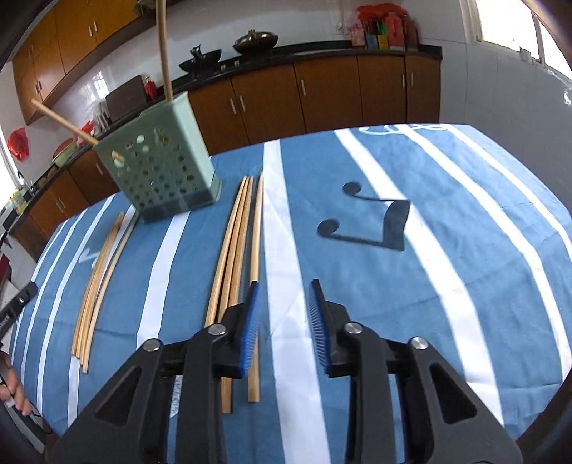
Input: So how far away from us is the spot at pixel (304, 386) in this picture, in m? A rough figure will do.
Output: approx. 0.12 meters
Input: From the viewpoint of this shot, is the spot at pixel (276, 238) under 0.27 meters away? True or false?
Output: true
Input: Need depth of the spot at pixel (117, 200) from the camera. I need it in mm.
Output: approx. 377 millimeters
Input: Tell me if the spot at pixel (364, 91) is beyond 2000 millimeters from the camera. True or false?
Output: false
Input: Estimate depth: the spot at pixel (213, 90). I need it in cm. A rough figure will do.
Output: approx. 107 centimeters
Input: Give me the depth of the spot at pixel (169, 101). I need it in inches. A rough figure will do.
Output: approx. 7 inches
